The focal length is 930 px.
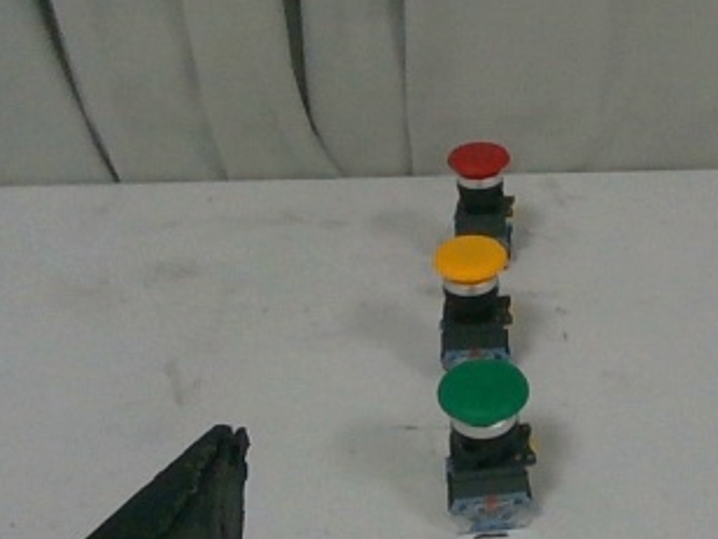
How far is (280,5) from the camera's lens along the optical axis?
62.1 centimetres

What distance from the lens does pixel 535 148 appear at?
0.677 meters

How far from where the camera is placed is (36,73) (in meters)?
0.693

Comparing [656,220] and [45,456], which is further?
[656,220]

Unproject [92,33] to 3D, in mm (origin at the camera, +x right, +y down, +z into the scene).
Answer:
(-179, -161, 660)

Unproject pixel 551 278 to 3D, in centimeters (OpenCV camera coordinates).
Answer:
(12.2, 0.6, 57.9)

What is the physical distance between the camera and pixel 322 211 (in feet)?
2.241

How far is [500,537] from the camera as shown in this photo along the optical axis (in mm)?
420

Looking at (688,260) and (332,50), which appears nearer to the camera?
(688,260)

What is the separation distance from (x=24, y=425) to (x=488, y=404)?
0.273 metres

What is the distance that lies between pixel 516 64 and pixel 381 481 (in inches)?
12.37

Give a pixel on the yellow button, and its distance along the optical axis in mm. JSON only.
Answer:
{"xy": [476, 297], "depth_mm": 471}

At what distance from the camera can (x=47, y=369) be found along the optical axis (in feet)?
1.868

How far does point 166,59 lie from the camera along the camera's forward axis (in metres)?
0.670

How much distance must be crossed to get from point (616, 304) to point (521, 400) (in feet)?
0.640

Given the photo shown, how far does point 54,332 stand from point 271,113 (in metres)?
0.209

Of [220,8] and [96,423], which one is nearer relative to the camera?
[96,423]

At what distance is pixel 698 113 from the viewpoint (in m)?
0.637
